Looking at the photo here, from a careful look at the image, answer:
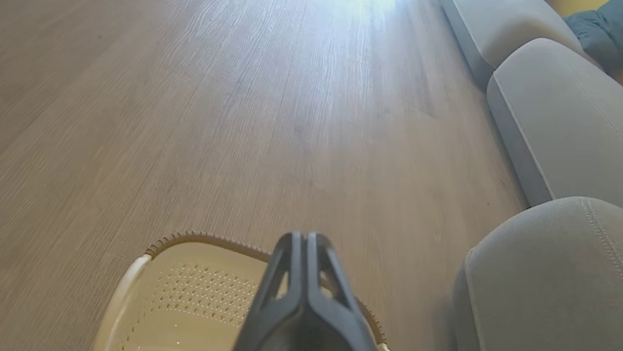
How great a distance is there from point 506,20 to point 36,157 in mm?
1866

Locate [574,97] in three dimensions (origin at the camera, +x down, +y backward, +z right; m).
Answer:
(-0.244, -1.290, 0.817)

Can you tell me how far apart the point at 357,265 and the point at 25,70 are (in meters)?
0.67

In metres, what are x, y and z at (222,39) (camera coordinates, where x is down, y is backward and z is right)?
(-0.347, -1.085, -0.230)

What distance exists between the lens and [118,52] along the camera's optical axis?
0.86 meters

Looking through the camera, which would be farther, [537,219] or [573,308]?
[537,219]

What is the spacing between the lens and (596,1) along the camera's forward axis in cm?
221.2

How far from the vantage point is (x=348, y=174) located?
0.95 m

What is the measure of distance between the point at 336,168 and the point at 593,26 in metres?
1.71

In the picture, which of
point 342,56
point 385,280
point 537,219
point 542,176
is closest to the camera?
point 537,219

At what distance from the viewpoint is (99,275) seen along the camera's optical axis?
0.54 metres

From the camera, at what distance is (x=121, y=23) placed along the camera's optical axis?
926 millimetres

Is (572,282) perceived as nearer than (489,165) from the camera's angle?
Yes

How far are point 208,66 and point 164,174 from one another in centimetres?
37.3

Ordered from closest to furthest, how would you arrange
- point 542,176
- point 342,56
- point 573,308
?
point 573,308 < point 542,176 < point 342,56

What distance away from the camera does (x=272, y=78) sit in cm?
107.4

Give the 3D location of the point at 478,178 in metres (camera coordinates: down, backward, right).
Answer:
(0.008, -1.284, 0.515)

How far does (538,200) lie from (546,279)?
750 mm

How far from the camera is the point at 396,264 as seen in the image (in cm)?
81.9

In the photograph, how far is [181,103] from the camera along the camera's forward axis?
0.84 metres

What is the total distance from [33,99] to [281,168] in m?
0.44

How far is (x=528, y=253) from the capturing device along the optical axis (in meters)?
0.62

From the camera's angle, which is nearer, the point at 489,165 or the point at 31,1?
the point at 31,1
